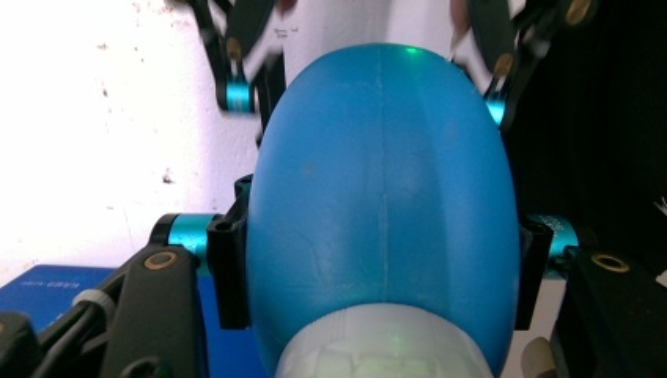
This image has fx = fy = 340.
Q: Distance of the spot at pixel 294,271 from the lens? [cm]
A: 7 cm
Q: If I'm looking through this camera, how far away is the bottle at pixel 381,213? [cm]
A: 7 cm
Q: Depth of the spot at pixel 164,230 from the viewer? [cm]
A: 9 cm
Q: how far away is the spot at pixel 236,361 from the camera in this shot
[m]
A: 0.22 m
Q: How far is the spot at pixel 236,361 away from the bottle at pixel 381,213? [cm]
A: 20 cm
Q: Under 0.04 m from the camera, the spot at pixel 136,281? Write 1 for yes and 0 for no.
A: 0
